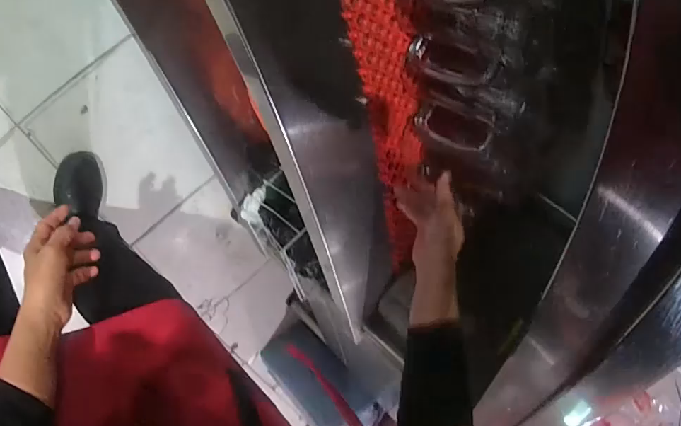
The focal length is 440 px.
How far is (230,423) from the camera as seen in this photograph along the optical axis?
16.71 inches

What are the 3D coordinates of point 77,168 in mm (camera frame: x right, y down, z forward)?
(-487, -94, 712)

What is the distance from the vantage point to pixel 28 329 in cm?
30.6

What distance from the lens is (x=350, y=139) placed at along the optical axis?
1.644 feet

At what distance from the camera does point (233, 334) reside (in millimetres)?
1377

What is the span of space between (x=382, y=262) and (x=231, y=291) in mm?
691

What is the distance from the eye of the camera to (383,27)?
45.0cm

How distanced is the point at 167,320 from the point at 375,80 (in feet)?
1.172

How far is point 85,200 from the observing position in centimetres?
74.0

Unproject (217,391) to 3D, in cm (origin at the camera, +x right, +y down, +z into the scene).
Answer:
(-12.8, 19.4, 43.3)

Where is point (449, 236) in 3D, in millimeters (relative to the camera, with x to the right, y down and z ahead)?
(128, 24, 497)

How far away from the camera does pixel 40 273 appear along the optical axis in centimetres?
32.7

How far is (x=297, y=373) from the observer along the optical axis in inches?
67.23

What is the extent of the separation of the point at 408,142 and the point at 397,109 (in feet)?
0.211

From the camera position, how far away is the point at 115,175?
2.596ft
